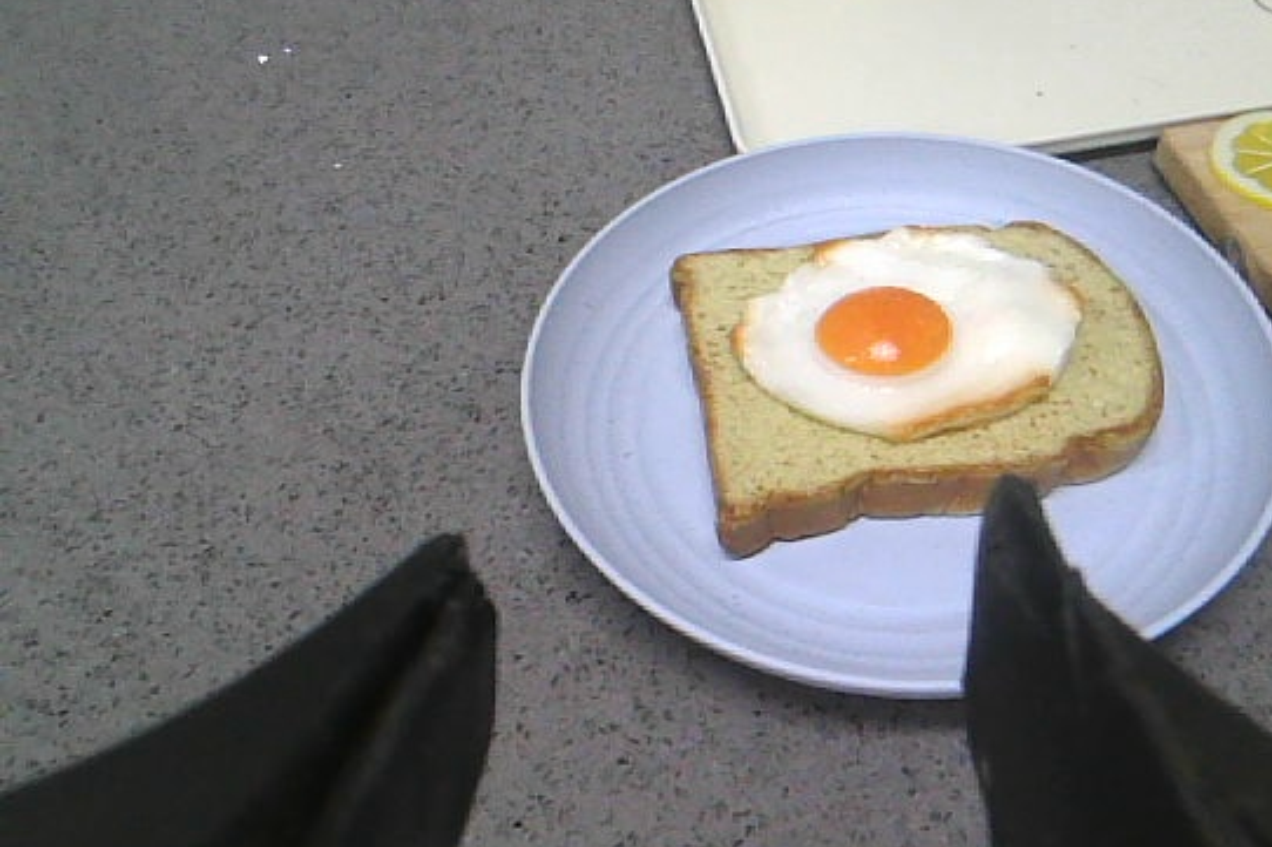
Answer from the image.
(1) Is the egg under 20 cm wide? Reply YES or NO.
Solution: YES
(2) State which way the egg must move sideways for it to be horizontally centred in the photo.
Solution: left
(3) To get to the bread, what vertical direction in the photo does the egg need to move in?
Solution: down
